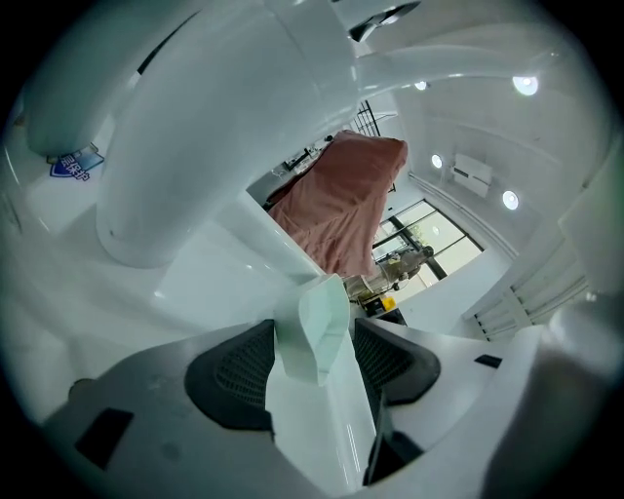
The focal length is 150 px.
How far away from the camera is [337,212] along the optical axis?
1.783ft

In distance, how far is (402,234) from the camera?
16.639ft

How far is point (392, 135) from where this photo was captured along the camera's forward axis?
14.471ft

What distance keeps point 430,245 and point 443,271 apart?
108.2 cm

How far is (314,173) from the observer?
24.58 inches

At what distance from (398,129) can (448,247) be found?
4.66 m

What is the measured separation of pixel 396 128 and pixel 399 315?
20.646 ft

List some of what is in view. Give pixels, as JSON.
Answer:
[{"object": "pale green soap dish", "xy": [319, 330]}]

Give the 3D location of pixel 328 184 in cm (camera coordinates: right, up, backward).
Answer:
(5.6, 26.4, -57.3)

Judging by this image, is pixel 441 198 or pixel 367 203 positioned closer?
pixel 367 203

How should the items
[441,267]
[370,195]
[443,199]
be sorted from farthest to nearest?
[443,199]
[441,267]
[370,195]

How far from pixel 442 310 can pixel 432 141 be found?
228.95 inches

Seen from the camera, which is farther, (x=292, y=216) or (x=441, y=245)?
(x=441, y=245)

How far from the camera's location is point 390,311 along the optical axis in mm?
3300

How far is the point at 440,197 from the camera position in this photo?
450.9 centimetres

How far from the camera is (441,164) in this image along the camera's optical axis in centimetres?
374.7

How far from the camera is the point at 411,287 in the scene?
3891 millimetres

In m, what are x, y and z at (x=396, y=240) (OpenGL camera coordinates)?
(3.047, 0.324, -5.074)
